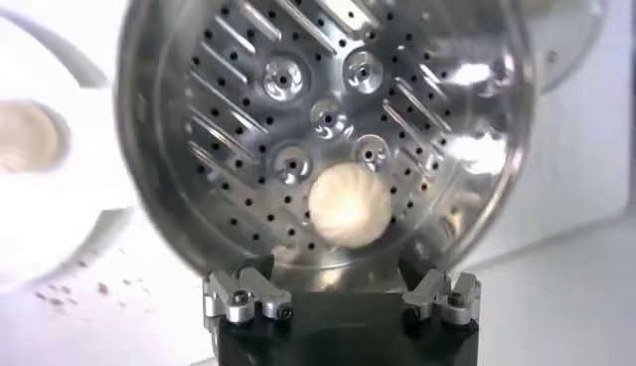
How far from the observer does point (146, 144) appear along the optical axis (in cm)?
23.2

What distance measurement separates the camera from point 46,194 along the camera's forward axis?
1.241 feet

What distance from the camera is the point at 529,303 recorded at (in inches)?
17.32

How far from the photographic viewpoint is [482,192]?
0.919 ft

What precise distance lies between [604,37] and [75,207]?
773 millimetres

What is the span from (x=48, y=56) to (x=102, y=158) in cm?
11.4

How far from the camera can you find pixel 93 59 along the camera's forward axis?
36.6cm

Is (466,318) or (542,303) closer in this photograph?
(466,318)

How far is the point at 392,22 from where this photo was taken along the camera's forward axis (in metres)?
0.28

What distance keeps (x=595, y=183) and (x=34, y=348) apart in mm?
883

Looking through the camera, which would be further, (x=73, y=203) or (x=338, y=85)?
(x=73, y=203)

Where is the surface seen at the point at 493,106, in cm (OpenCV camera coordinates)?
(15.1, -6.8, 28.4)

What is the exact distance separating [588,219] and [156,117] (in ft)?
2.27

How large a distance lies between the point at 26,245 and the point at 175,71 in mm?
314

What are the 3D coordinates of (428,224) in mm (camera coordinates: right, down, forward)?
(104, 38, 315)

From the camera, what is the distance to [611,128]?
0.54m

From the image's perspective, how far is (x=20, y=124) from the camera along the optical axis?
0.36 m

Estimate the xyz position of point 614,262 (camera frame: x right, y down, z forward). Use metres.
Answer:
(0.436, 0.115, 0.481)

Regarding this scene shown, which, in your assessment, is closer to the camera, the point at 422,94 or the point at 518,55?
the point at 518,55

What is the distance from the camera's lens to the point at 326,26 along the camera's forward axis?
0.27 m

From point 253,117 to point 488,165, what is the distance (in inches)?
8.18

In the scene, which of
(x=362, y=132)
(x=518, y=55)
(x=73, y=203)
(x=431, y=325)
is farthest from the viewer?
(x=73, y=203)

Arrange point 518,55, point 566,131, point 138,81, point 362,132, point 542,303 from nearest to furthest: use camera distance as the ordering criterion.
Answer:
point 138,81, point 518,55, point 362,132, point 542,303, point 566,131
